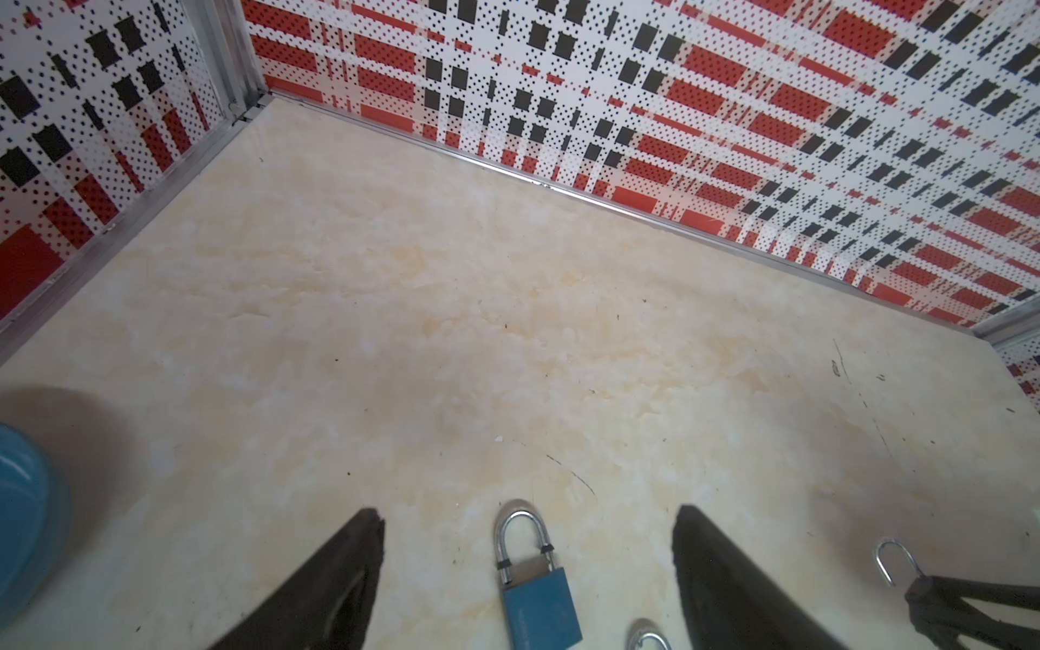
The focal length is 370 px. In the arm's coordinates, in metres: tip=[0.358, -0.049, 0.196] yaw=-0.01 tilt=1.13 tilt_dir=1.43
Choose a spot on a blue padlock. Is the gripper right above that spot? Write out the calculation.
Blue padlock: pixel (539, 605)
Going straight down, the gripper lands at: (447, 584)
Gap right in the image: about 0.058 m
Gap up in the image: about -0.011 m
Image right, in the arm's axes = (cos(yaw), sin(yaw)) = (cos(-0.01), sin(-0.01)) = (1.000, -0.010)
Image up, in the arm's axes = (-sin(yaw), cos(yaw)) = (0.010, 1.000)
Move = gap right * image right + gap up * image up = 0.058 * (1.000, -0.010) + (-0.011) * (0.010, 1.000) = (0.058, -0.012) m
Target = tip + move = (0.358, -0.049) + (0.058, -0.012) = (0.416, -0.061) m
Distance to move = sqrt(0.058^2 + (-0.012)^2) = 0.059 m
Lined up (within 0.02 m)? 0.059 >= 0.02, so no
